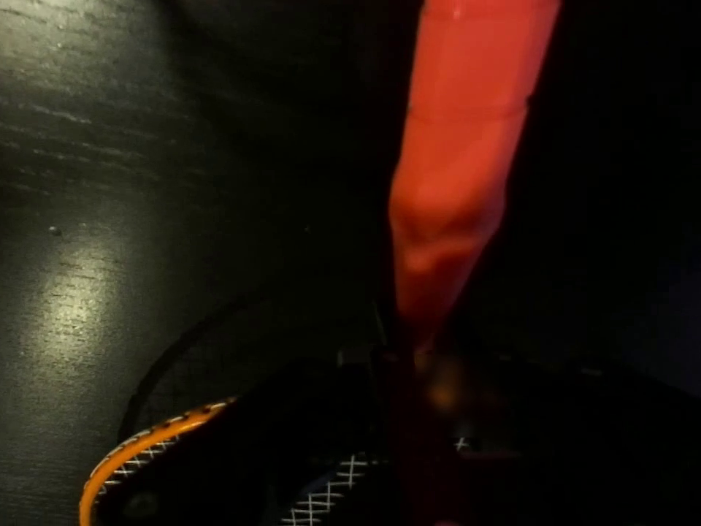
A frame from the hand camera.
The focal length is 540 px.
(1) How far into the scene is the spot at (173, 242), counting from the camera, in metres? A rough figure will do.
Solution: 0.20 metres
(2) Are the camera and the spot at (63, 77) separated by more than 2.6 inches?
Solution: Yes
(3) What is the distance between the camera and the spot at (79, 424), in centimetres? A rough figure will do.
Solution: 25 centimetres
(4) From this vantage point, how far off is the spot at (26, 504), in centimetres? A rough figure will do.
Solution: 29 centimetres
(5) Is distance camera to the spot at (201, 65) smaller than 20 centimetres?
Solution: Yes
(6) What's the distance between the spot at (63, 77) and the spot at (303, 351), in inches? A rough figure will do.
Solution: 5 inches
